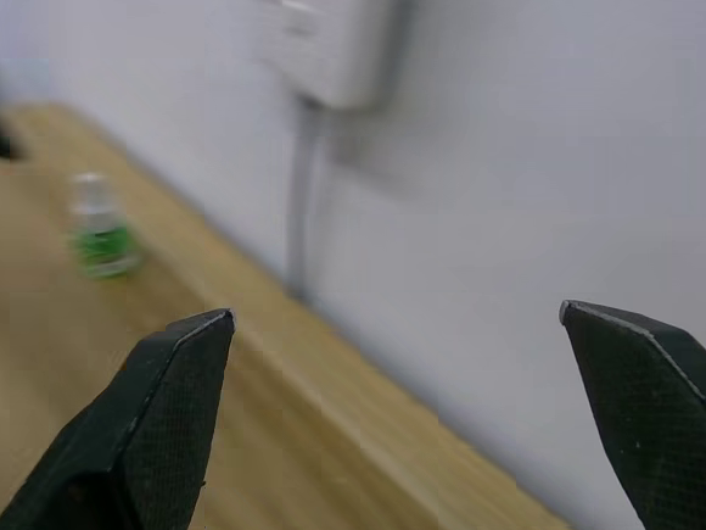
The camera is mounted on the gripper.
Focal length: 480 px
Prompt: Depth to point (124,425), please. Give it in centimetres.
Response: Around 6.1 centimeters.

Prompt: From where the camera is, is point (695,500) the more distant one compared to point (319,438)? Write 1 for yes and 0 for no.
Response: 0

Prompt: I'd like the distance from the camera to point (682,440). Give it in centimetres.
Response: Around 6.6 centimeters.

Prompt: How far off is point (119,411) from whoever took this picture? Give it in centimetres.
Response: Around 6.3 centimeters.

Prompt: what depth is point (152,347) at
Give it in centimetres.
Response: Around 7.6 centimeters.

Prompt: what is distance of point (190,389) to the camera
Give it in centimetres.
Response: Around 7.9 centimeters.

